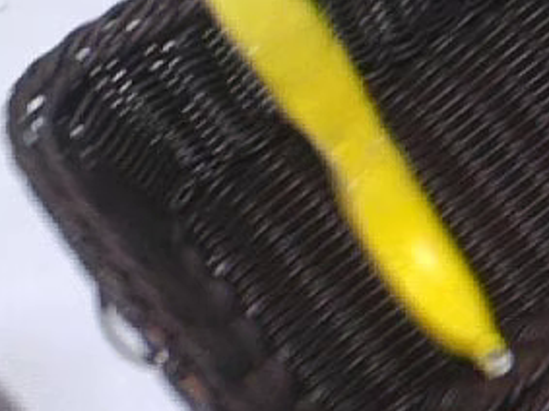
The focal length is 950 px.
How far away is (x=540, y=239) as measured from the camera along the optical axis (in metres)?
0.384

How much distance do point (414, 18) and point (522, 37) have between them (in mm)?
49

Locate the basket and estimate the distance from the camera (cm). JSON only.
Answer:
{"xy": [179, 353], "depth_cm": 29.6}

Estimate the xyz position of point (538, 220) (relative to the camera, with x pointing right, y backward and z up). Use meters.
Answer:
(0.109, -0.387, -0.006)

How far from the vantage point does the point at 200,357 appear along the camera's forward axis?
0.296m

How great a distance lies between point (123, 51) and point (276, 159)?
0.291ft

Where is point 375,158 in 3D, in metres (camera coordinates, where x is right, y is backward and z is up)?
(0.036, -0.345, 0.017)

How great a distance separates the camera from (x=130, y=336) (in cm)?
40.2

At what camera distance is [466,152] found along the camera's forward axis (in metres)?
0.401

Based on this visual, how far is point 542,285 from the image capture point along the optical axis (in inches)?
14.79

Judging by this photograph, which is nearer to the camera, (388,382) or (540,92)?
(388,382)

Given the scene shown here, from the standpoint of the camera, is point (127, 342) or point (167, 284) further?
point (127, 342)

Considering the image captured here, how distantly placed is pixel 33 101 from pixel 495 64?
0.633 feet

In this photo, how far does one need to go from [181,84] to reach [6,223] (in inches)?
4.31

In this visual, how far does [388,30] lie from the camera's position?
41.3 centimetres

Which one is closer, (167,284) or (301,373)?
(167,284)

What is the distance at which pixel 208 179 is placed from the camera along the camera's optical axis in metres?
0.402

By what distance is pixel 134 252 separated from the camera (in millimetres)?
312
